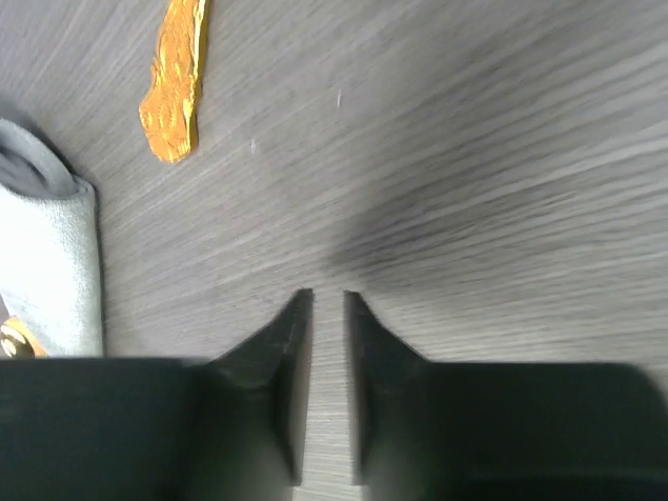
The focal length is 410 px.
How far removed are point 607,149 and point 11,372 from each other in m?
0.12

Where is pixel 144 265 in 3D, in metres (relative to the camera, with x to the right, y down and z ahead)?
(-0.102, 0.008, 0.220)

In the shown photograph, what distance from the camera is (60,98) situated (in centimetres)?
18.4

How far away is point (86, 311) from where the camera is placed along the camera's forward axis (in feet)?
0.81

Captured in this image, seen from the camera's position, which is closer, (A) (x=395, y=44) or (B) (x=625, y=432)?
(B) (x=625, y=432)

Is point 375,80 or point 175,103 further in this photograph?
point 175,103

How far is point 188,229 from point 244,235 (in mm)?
33

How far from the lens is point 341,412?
7.98 inches

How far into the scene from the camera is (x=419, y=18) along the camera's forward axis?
0.10m

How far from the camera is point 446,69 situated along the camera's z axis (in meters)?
0.10

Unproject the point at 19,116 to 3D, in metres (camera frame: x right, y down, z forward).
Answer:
(-0.159, -0.068, 0.206)

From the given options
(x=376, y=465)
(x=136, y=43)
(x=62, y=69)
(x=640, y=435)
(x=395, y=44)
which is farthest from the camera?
(x=62, y=69)

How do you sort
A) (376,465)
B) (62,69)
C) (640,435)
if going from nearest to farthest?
1. (640,435)
2. (376,465)
3. (62,69)

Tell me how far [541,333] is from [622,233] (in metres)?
0.04

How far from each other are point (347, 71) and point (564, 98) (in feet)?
0.19

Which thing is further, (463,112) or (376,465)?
(463,112)

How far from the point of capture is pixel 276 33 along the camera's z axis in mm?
121

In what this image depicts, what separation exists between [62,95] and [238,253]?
4.18 inches

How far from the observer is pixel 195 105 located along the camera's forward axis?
148 mm

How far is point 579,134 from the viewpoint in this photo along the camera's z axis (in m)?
0.10

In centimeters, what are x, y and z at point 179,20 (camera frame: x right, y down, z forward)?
(-5.0, -7.4, 13.2)

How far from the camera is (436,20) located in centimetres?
10.0
